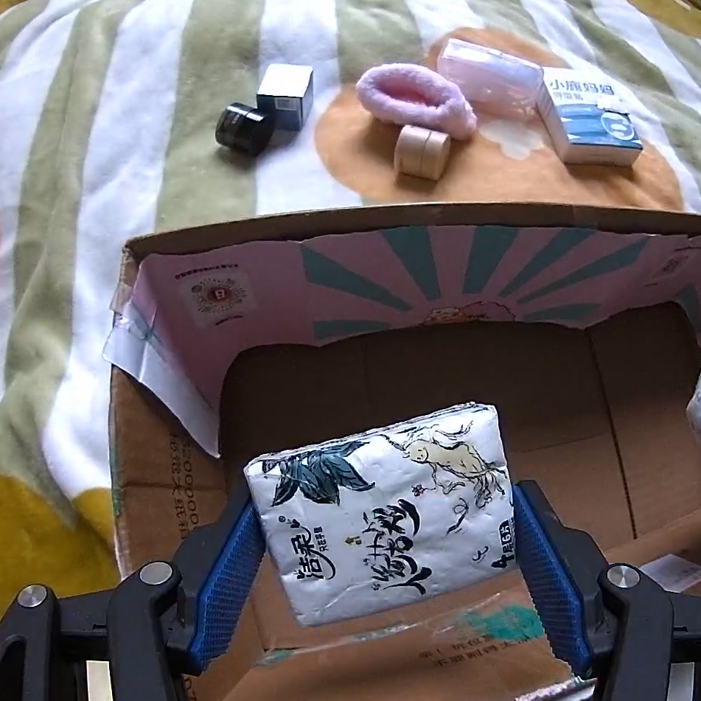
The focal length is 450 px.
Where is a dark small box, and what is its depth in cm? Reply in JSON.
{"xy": [284, 94], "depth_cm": 25.6}
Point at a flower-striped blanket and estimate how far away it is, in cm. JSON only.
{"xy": [96, 142], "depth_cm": 25.8}
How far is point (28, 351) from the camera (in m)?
0.233
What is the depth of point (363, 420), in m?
0.259
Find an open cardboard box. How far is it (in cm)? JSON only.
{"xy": [450, 227], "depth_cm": 16.8}
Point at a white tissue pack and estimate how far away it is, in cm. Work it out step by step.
Location: (384, 511)
Edges: (266, 548), (512, 485)
Apparent size = sqrt((512 - 266)^2 + (548 - 485)^2) = 254 px
Actual size: about 6.3 cm
Distance = focal length * actual size / apparent size = 450 * 6.3 / 254 = 11.2 cm
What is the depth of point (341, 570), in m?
0.107
